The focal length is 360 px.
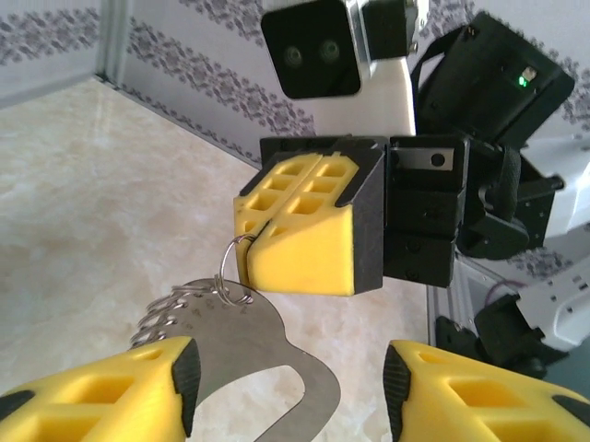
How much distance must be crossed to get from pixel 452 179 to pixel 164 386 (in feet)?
0.459

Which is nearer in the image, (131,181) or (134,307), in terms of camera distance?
(134,307)

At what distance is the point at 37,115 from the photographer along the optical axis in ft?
1.747

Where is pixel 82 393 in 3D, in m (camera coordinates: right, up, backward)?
(-0.040, -0.033, -0.069)

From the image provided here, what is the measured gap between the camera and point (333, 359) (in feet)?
1.440

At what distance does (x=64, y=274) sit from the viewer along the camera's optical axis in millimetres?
378

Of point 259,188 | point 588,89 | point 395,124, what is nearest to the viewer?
point 259,188

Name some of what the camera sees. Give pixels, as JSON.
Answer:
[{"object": "keyring", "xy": [241, 345]}]

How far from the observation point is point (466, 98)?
20.3 cm

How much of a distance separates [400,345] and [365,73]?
4.56 inches

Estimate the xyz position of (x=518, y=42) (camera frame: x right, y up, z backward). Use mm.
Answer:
(118, 93, -185)

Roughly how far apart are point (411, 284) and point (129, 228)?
446mm

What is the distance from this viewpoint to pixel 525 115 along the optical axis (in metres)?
0.206

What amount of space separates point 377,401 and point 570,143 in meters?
0.328

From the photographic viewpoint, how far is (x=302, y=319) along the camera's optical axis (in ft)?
1.522

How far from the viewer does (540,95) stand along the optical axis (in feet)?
0.651

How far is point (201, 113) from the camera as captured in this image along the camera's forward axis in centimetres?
73.9
